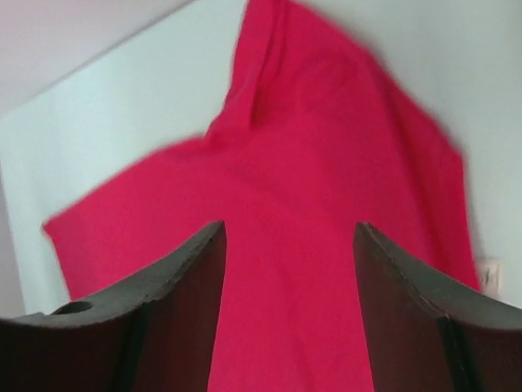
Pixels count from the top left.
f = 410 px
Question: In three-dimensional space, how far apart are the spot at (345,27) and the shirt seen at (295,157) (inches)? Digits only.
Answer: 5.4

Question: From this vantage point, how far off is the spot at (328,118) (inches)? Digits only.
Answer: 15.4

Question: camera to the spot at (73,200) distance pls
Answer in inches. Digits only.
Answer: 25.7

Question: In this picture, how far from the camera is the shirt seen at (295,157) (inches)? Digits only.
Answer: 16.4

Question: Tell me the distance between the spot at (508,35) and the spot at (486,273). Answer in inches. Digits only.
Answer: 7.7

